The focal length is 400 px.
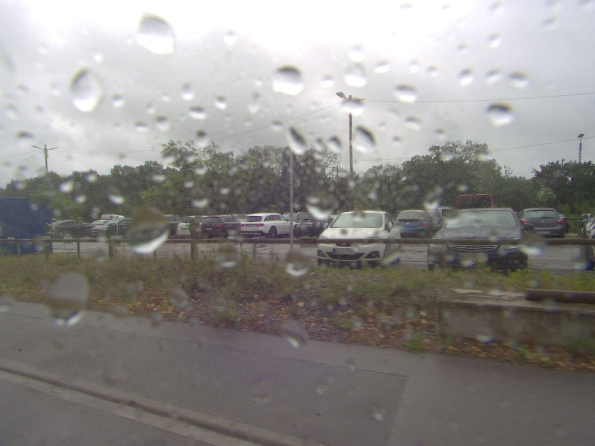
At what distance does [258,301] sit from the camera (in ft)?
20.8

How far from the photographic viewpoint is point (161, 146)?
30.5 feet

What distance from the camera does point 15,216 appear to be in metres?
15.0

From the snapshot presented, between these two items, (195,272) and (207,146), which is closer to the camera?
(195,272)

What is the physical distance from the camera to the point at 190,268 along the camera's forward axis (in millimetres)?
7700

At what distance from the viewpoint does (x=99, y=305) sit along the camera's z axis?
6.46 metres

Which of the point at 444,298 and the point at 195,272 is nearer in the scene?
the point at 444,298

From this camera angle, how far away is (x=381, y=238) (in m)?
9.29

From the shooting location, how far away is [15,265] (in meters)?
9.69

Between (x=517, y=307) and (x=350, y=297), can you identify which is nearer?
(x=517, y=307)

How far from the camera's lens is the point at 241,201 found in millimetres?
8875

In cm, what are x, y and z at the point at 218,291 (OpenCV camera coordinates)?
(-118, 98, 586)

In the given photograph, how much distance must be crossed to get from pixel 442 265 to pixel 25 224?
15.9 meters

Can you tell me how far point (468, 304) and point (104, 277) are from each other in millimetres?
6789

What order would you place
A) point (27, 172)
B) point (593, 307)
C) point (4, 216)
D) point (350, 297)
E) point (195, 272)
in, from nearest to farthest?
1. point (593, 307)
2. point (350, 297)
3. point (195, 272)
4. point (27, 172)
5. point (4, 216)

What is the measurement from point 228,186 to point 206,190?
559mm

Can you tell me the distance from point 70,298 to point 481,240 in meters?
7.35

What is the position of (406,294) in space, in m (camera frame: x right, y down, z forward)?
(1.50, 0.96, 5.65)

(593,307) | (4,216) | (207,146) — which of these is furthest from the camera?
(4,216)

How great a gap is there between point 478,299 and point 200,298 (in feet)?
13.8

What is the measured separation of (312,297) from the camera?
6.12 meters

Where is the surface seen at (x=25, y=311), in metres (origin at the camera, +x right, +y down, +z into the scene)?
(-4.52, 1.41, 6.21)

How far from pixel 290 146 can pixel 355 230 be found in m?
2.53
